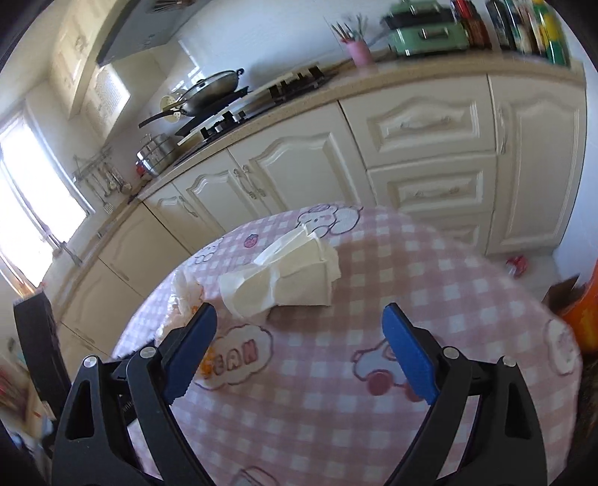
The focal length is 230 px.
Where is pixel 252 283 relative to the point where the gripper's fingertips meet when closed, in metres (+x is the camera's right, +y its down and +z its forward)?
(-0.035, -0.007, 0.037)

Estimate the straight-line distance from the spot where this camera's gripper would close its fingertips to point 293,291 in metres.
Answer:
0.035

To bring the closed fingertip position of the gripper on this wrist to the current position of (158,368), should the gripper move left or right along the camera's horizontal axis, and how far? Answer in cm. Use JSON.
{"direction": "left", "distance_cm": 5.3}

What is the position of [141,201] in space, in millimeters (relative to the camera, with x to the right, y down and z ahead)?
(-930, -250, 1120)

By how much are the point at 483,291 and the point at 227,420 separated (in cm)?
21.7

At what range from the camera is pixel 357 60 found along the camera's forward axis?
66.9 centimetres

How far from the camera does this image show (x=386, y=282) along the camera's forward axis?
0.168m

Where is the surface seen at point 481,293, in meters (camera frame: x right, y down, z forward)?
(0.126, 0.034, 0.119)

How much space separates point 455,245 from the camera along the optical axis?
0.159m

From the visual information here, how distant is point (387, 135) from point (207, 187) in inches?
27.90

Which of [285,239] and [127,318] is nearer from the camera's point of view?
[285,239]

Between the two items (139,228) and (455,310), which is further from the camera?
(139,228)

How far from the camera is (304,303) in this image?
17.0cm

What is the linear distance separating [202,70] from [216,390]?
1469 mm

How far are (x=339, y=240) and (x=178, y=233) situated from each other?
51.01 inches

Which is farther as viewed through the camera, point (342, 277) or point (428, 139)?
point (428, 139)

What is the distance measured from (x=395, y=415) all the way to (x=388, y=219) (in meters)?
0.170

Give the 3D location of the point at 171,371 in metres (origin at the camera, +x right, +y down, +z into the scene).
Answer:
(-0.046, 0.047, 0.066)

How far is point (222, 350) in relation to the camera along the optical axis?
0.645 ft

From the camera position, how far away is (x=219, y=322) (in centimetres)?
22.4

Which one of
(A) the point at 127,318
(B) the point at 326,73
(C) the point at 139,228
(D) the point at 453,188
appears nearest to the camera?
(D) the point at 453,188

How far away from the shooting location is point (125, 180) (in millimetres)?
1446

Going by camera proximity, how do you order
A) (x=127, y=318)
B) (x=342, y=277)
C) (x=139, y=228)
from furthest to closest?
(x=139, y=228) → (x=127, y=318) → (x=342, y=277)

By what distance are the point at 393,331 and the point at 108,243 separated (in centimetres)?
136.4

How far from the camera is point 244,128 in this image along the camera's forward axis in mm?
627

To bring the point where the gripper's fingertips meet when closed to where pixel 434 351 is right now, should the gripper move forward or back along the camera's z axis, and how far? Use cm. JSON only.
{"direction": "back", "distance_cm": 5.9}

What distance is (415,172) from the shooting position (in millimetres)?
570
